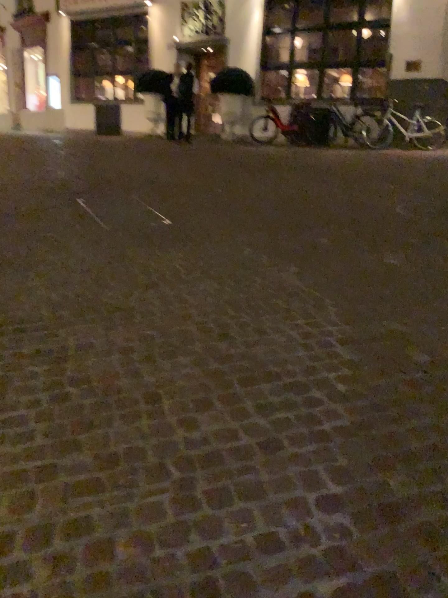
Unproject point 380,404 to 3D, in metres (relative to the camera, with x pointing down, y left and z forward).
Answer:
(0.48, -0.68, 2.12)

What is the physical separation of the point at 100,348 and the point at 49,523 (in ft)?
3.50

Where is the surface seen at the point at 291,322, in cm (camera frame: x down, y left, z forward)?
(17, -39, 280)

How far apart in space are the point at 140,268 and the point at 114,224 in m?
1.13

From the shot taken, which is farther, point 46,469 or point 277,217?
point 277,217

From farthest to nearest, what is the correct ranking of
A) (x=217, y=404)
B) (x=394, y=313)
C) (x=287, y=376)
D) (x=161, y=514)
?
1. (x=394, y=313)
2. (x=287, y=376)
3. (x=217, y=404)
4. (x=161, y=514)

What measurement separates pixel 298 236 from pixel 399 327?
1764mm

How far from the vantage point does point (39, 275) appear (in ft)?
10.9

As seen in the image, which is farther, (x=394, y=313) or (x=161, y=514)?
(x=394, y=313)

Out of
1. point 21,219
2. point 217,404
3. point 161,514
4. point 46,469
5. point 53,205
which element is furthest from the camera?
point 53,205

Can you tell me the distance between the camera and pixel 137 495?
5.25ft

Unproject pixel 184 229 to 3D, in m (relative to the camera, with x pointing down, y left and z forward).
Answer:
(-0.57, 0.35, 4.44)

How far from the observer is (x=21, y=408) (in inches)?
78.5

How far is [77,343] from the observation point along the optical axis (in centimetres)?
250

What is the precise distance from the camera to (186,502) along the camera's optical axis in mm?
1584

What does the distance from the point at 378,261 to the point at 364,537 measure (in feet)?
8.67

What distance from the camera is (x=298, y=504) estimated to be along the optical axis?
1602 mm

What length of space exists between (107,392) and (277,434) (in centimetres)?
75

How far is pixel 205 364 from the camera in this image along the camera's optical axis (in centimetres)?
237

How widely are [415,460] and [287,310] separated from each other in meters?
1.28

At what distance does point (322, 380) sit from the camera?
2.27m

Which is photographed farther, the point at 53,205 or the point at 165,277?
the point at 53,205

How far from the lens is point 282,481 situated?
1.69 metres
